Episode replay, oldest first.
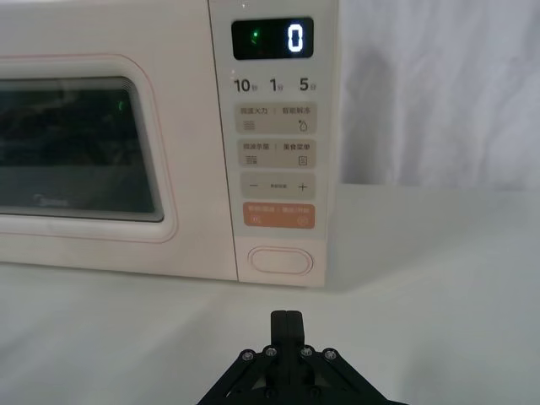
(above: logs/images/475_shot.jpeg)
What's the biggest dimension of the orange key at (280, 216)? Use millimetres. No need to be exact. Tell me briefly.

It's 59 millimeters long.

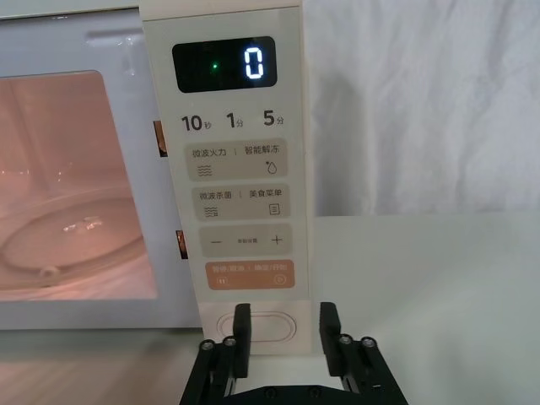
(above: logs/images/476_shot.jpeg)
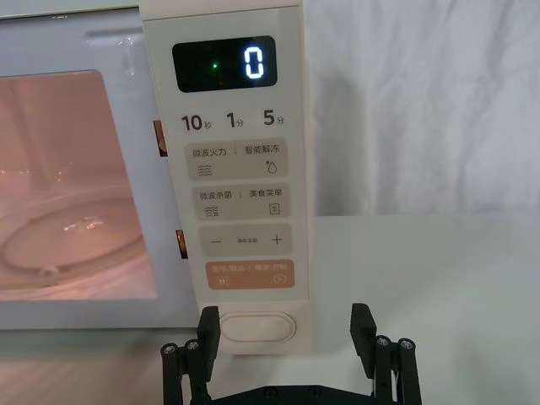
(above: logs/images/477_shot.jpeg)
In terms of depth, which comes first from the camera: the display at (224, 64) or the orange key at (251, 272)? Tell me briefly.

Closer: the display

